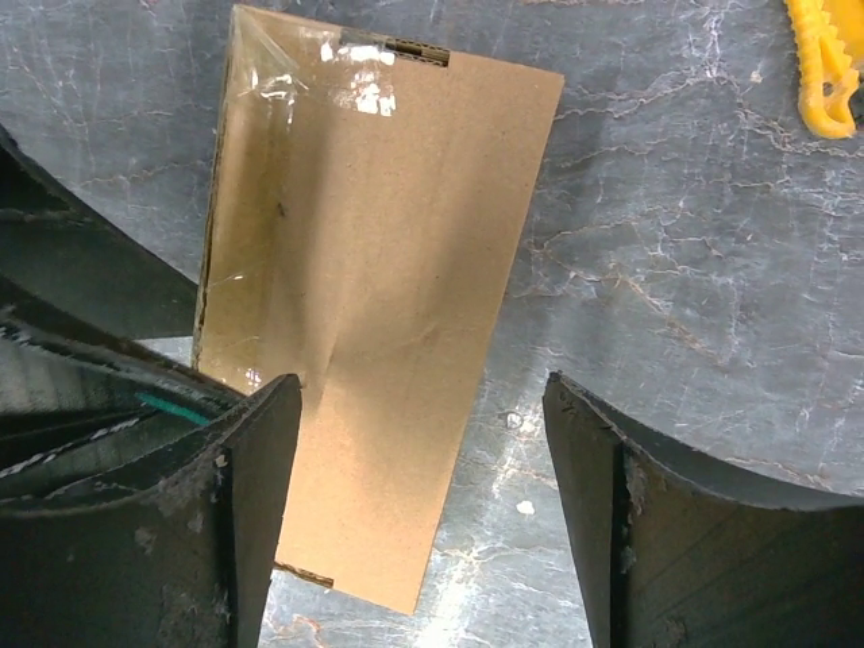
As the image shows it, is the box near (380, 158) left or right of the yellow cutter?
left
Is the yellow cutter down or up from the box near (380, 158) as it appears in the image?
up
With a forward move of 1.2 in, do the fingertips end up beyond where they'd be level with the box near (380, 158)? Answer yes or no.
no
